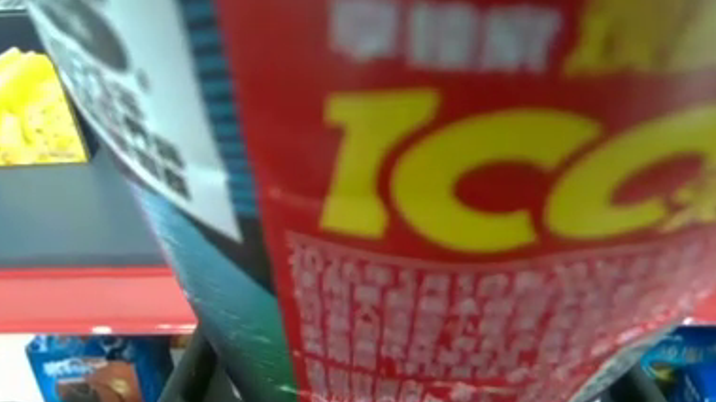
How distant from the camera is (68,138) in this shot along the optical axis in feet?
1.33

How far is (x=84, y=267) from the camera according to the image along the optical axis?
13.65 inches

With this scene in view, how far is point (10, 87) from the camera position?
1.239ft

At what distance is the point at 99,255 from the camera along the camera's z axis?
351 millimetres

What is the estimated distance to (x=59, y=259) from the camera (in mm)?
349

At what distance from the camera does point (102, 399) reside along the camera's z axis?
0.66 meters

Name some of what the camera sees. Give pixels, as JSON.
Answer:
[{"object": "red cup", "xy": [528, 193]}]

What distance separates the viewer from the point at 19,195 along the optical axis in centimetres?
39.1

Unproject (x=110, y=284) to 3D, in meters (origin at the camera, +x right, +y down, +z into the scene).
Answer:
(-0.139, 0.047, 0.348)

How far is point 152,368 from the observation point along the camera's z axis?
0.66m

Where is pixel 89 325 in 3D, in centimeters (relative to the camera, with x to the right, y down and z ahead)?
(-15.4, 7.1, 35.3)
